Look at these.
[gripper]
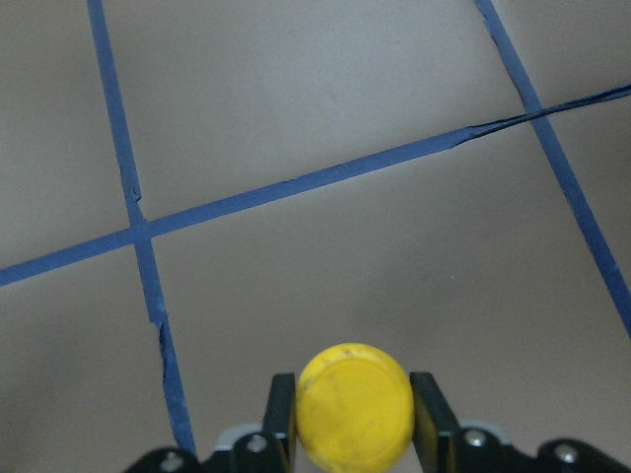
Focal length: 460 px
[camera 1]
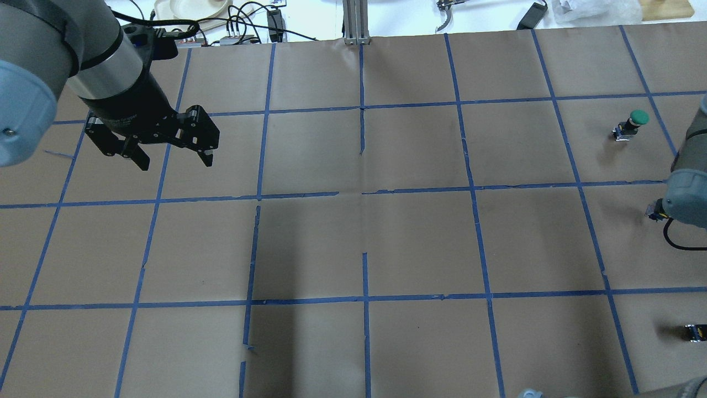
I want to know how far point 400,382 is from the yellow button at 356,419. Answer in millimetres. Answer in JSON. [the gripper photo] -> {"estimate_mm": 18}
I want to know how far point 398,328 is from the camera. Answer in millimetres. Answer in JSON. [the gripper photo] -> {"estimate_mm": 241}
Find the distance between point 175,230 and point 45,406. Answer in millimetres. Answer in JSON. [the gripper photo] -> {"estimate_mm": 115}
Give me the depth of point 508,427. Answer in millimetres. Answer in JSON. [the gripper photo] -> {"estimate_mm": 227}
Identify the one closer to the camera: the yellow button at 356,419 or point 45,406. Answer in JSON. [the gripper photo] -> {"estimate": "yellow button at 356,419"}
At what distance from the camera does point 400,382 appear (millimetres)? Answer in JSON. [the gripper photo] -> {"estimate_mm": 144}
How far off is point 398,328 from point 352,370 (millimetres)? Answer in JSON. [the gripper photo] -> {"estimate_mm": 102}
